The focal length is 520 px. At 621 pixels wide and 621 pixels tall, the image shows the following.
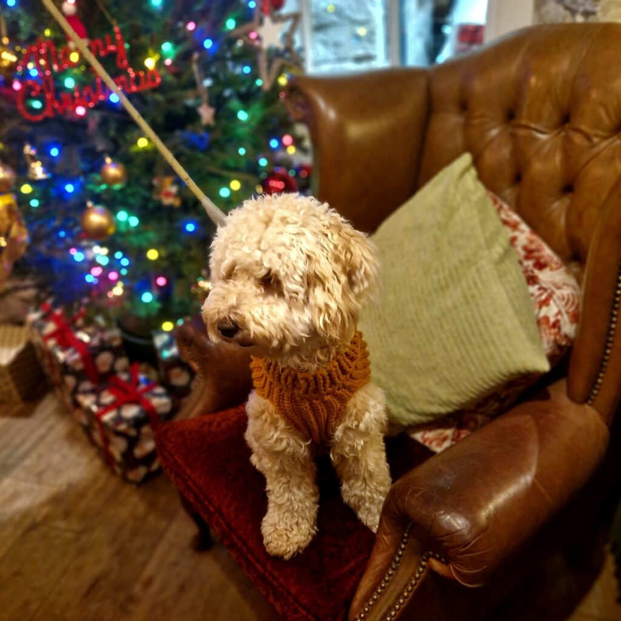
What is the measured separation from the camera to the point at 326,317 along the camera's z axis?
79cm

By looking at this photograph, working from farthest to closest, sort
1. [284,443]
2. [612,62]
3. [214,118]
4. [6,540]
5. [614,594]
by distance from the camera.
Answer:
[214,118] → [6,540] → [614,594] → [612,62] → [284,443]

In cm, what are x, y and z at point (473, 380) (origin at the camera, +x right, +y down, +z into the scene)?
(33, 14, 105)

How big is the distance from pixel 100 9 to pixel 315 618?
5.97 feet

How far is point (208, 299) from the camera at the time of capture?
83cm

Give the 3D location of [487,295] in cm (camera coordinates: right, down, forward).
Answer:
(36, -3, 105)

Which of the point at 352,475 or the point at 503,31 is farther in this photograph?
the point at 503,31

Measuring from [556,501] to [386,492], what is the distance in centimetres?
30

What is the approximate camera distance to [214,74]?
194cm

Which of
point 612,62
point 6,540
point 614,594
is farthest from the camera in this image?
point 6,540

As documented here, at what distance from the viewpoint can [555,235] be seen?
4.13 ft

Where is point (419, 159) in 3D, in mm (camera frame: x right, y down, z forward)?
(323, -447, 1557)

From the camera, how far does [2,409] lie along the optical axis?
7.32 feet

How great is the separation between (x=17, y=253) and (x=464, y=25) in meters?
1.97

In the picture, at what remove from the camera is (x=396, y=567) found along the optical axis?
873mm

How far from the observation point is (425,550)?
85 cm

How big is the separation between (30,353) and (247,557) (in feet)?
5.47

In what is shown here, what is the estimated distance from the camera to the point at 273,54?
83.8 inches

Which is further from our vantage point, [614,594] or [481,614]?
[614,594]

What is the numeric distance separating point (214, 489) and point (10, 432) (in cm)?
139

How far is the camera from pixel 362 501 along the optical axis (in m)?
1.01

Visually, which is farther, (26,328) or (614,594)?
(26,328)

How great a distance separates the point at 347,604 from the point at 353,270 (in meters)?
0.57
